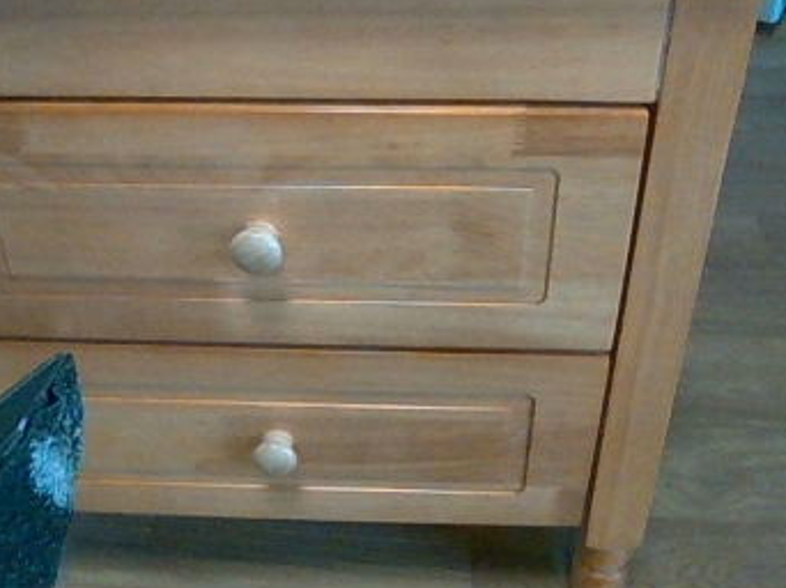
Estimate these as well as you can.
- State whether the drawer at (424,228) lies to the right or left of the knob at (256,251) as seen in the image.
1: left 2: right
- 2
- Moving 20 in along the pointing direction, do the gripper's fingertips overshoot the knob?
1: Yes 2: No
- 1
